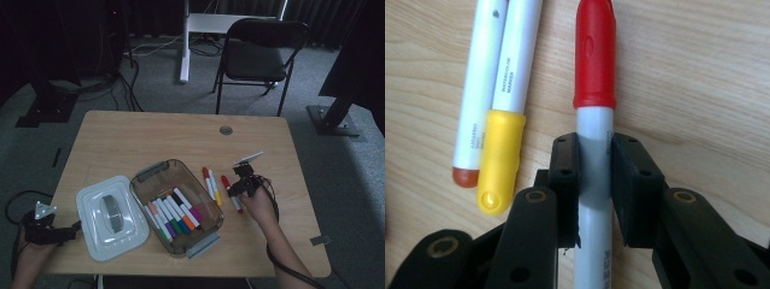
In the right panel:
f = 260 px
nearest pick (the point at (428, 173), the yellow-capped marker at (501, 149))	The yellow-capped marker at (501, 149)
nearest pick (the point at (448, 78), the red-capped marker at (595, 59))	The red-capped marker at (595, 59)
nearest pick (the point at (588, 165), the point at (551, 34))	The point at (588, 165)
depth to the point at (517, 21)	11.3 centimetres
camera range to the point at (487, 12)	11.6 centimetres
range the point at (517, 21) to the yellow-capped marker at (501, 149)	5.7 centimetres
